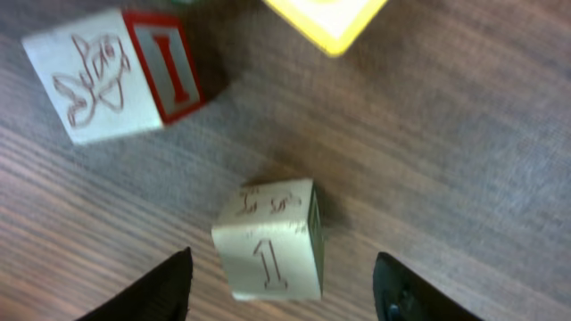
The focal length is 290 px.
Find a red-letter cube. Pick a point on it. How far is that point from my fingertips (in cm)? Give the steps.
Where the fingertips would meet: pixel (282, 265), depth ≈ 9.5 cm
Red-letter cube: pixel (111, 71), depth ≈ 7.1 cm
Ahead = object depth − fingertip depth = 7.1 − 9.5 = -2.4 cm
Right of the fingertips ≈ -4.2 cm
Down from the fingertips ≈ -5.7 cm
Distance = √(ahead² + right² + down²) = √((-2.4)² + (-4.2)² + (-5.7)²) = 7.5 cm
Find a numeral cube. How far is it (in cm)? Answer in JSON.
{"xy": [268, 241], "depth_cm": 8.4}
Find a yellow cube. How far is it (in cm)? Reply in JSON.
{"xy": [326, 19], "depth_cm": 5.9}
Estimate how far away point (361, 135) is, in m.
0.098
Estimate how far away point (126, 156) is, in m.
0.116
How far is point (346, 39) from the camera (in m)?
0.060
